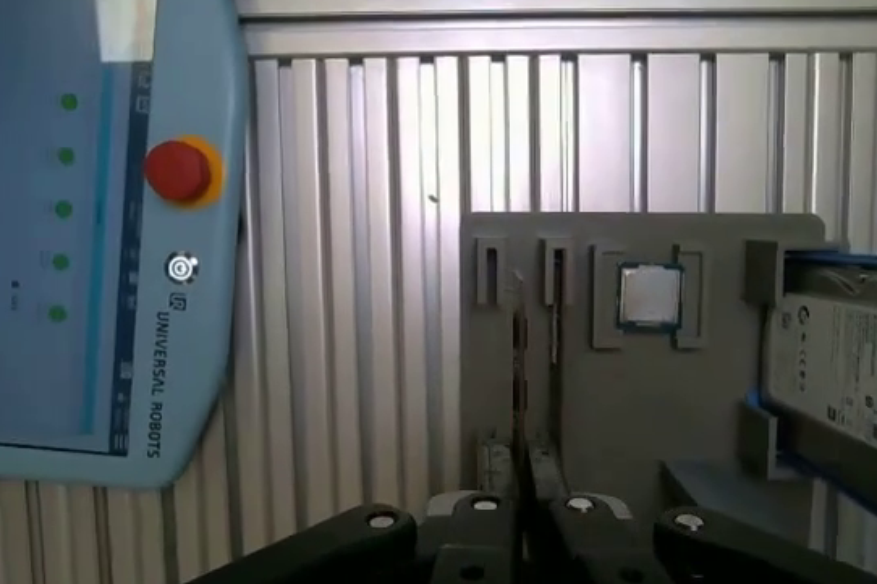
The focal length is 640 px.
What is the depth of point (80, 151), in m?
0.33
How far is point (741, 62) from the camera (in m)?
0.36
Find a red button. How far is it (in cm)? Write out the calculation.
Location: (177, 170)
Endpoints: (144, 171), (209, 171)
Apparent size = 209 - 144 = 65 px
True size ≈ 3.0 cm
Distance = focal length * true size / apparent size = 640 * 3.0 / 65 = 29.5 cm
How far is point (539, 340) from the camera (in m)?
0.36
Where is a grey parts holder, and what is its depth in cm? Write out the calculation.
Location: (638, 398)
Endpoints: (642, 214), (642, 513)
Apparent size = 513 - 214 = 299 px
True size ≈ 17.3 cm
Distance = focal length * true size / apparent size = 640 * 17.3 / 299 = 37.0 cm
